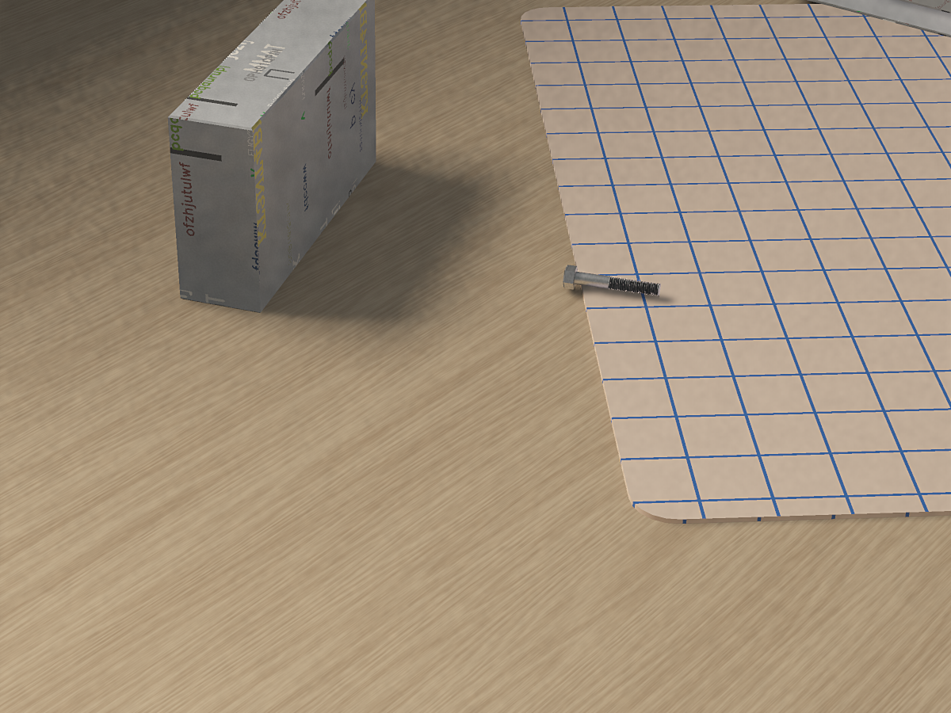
is the spot at 239,168 nearer to camera compared to the spot at 160,171
Answer yes or no.
=> yes
Let me know the depth of the box at 272,149.
=> About 89.3 cm from the camera.
What's the z-distance of the bolt at 607,282 from the camera?
=> The bolt at 607,282 sits about 92.8 cm away.
The spot at 203,73 and the spot at 226,184: which one is nearer to the camera?
=> The nearer one is the spot at 226,184.
